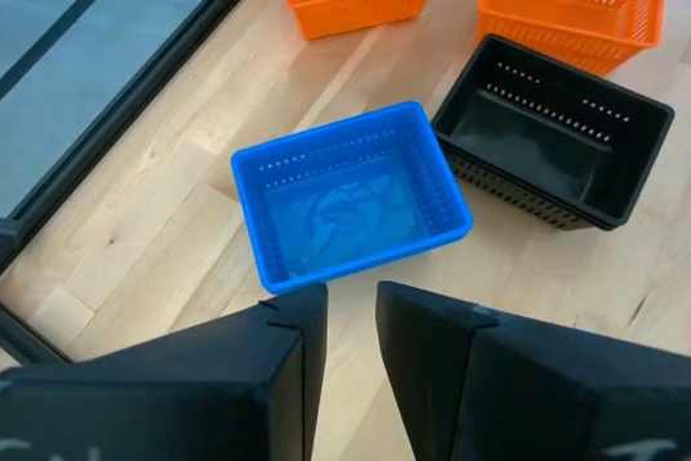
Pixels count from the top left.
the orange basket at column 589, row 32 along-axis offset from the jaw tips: 32.2 cm
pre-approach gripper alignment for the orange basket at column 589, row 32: right: 24.3 cm, then up: 10.1 cm
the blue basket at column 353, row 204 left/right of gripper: right
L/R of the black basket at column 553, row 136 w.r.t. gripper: right
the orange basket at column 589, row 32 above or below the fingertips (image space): above
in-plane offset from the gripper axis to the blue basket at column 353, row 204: right: 2.5 cm, then down: 4.6 cm
